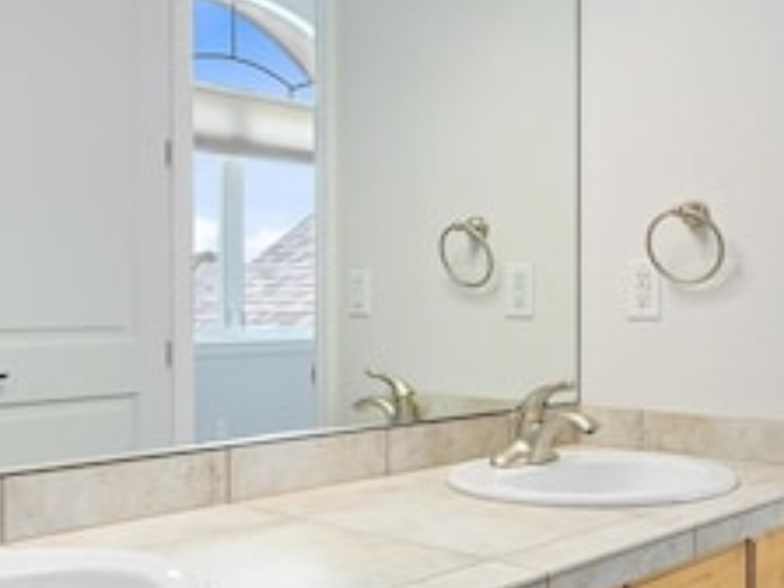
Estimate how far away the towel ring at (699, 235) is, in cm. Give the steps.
Edge pixels: (686, 200), (686, 289)
Physical size ≈ 16.6 cm
Size in the image = 289 − 200 = 89 px
Focal length ≈ 1090 px
Depth = focal length × physical size ÷ size in the image = 1090 × 16.6 ÷ 89 = 203.3 cm
